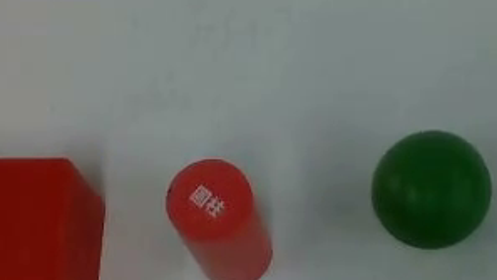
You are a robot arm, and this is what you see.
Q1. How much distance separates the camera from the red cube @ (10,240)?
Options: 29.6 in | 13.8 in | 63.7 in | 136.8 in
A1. 13.8 in

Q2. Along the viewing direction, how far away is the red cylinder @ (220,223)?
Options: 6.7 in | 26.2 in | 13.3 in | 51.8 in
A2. 13.3 in

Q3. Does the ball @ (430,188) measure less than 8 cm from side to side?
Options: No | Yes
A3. Yes

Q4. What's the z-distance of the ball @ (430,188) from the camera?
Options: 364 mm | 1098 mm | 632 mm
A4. 364 mm

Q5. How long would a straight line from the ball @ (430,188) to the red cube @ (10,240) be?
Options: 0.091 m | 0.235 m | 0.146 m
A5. 0.146 m

